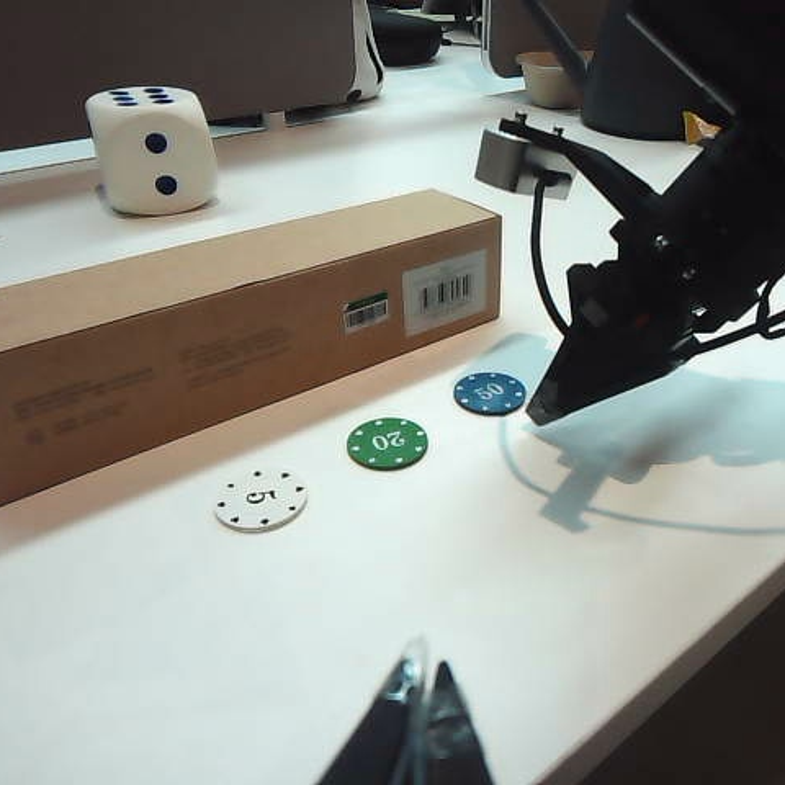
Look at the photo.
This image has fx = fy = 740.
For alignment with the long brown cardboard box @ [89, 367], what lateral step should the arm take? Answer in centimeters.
16.1 centimeters left, more or less.

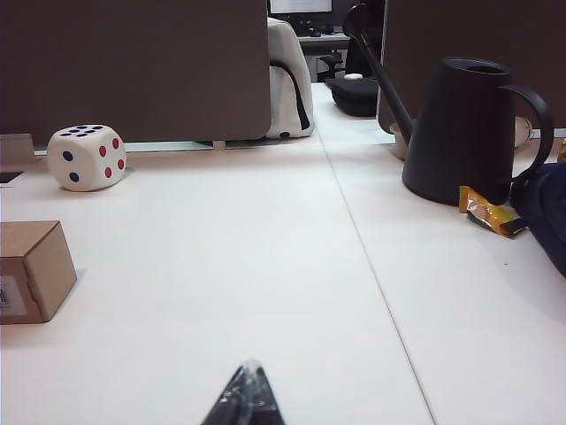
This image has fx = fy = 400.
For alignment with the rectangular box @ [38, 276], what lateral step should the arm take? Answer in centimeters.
20.3 centimeters left, more or less.

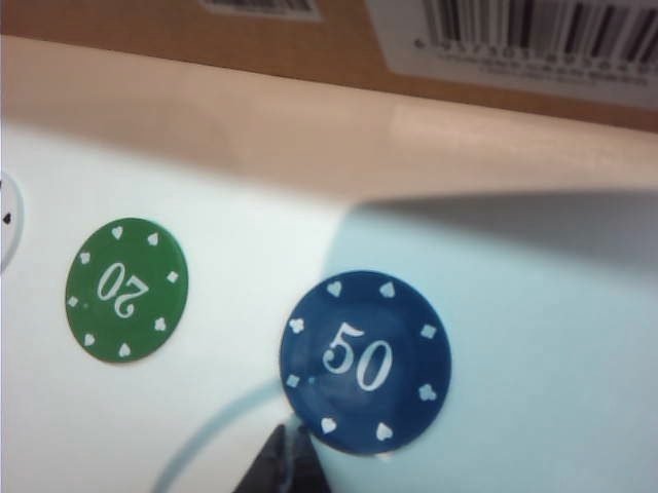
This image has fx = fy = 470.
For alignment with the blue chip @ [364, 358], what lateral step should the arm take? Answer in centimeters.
1.5 centimeters right, more or less.

